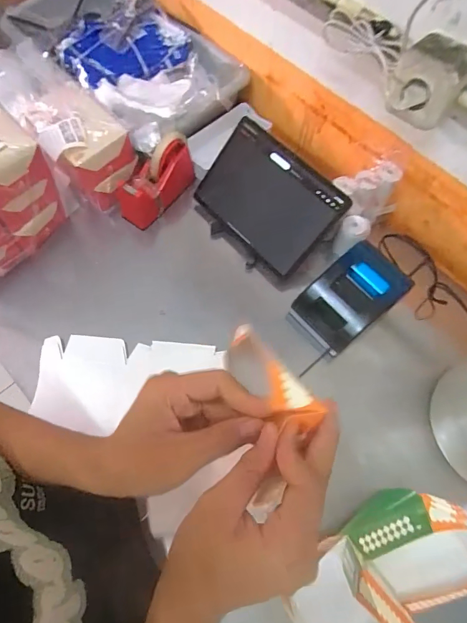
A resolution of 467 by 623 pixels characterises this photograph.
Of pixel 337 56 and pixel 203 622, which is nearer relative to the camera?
pixel 203 622

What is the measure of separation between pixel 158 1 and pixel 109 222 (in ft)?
1.471

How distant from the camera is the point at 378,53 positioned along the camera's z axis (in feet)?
1.902

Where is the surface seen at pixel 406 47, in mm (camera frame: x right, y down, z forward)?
(212, -330, 560)

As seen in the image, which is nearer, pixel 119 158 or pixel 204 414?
pixel 204 414

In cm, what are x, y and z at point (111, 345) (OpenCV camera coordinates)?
(-21.0, 6.1, 62.9)

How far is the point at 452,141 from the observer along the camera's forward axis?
1.966ft

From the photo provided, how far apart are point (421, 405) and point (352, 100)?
54.8cm

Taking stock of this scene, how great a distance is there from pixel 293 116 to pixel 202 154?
18.9cm

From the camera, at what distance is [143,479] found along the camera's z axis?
0.245 m

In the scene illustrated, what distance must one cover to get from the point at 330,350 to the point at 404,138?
13.42 inches

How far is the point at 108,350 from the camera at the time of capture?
629 mm

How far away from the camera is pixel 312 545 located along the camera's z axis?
20.9cm

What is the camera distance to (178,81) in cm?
76.2

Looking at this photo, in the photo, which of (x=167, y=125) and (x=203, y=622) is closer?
(x=203, y=622)

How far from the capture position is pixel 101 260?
728 mm

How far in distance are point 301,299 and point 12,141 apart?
19.47 inches

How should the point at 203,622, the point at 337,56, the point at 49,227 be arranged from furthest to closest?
1. the point at 49,227
2. the point at 337,56
3. the point at 203,622

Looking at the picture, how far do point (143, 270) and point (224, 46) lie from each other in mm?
463

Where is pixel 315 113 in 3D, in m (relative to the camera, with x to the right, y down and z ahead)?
(0.135, -0.342, 0.746)

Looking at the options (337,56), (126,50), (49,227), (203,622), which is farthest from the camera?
(126,50)

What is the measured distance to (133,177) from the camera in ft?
2.400

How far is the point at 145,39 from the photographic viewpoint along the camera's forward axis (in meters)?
0.796
